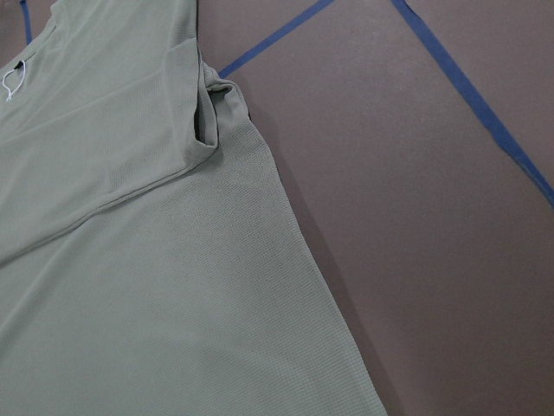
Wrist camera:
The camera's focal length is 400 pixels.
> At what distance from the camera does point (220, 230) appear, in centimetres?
32.9cm.
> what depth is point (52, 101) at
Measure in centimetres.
47.9cm.
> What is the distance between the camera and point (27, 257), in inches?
16.7in.
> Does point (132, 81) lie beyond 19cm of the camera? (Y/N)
Y.
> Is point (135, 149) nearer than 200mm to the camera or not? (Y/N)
N.
